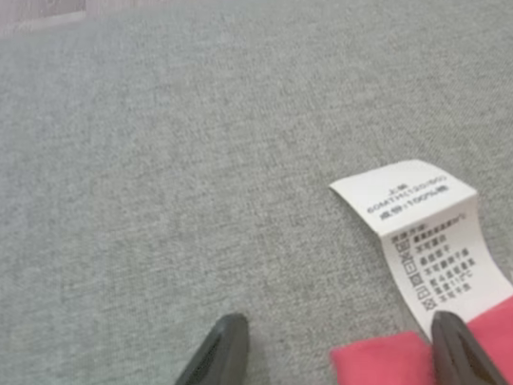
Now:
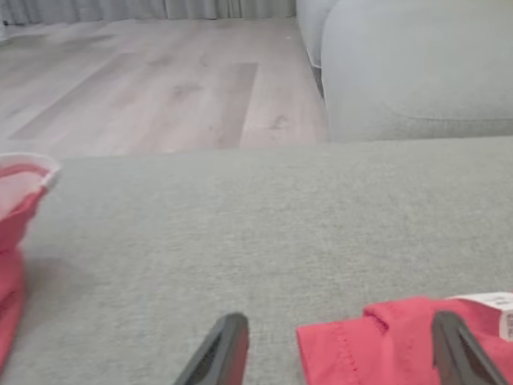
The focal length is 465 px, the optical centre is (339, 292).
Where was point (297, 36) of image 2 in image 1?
out of view
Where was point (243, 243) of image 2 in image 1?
[89, 375]
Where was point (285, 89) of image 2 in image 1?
out of view
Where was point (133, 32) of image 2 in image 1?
out of view
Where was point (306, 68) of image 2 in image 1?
out of view
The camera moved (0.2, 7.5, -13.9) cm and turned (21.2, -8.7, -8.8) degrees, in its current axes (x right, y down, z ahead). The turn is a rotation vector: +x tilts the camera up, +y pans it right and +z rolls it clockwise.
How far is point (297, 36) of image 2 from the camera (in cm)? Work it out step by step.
In image 1: out of view, so can't triangulate
Estimated depth: about 255.0 cm
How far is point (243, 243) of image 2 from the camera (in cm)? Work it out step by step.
In image 1: (89, 375)
Lens distortion: small
With the camera's turn undone = (89, 375) rotated by (-21.2, 8.7, 8.8) degrees = (126, 521)
Parallax in y = 521 - 243 = 278 px
Pixels from centre = 521 - 292 = 229 px
Depth = (focal length * move down - pixels from centre * move ahead) / parallax = (465 * 7.5 - 229 * (-13.9)) / 278 = (3487.5 - (-3183.1)) / 278 = 6670.6 / 278 = 24.0 cm
